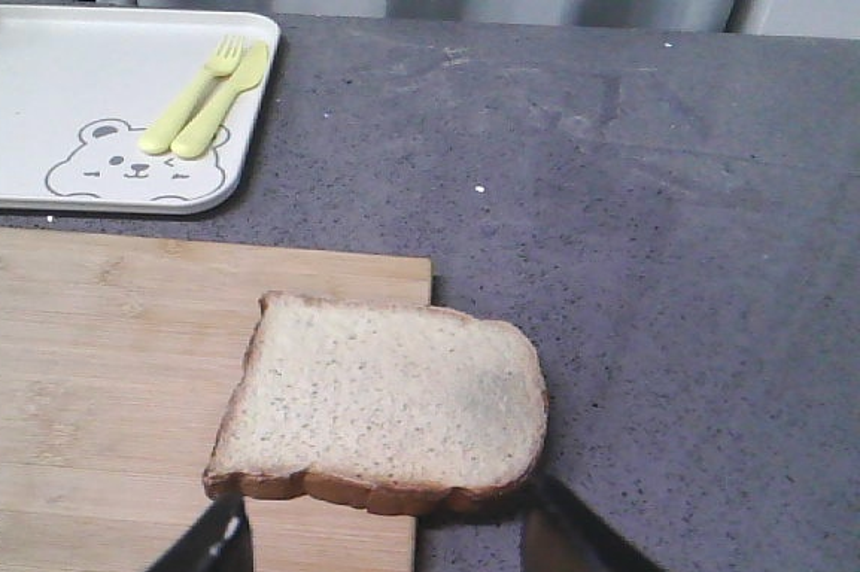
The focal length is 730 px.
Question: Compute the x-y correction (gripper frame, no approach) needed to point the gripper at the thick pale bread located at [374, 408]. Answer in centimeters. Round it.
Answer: 1 left; 7 down

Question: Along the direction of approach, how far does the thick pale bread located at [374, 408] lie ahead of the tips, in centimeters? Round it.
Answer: 19

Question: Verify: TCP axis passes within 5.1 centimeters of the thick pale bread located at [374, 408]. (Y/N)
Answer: N.

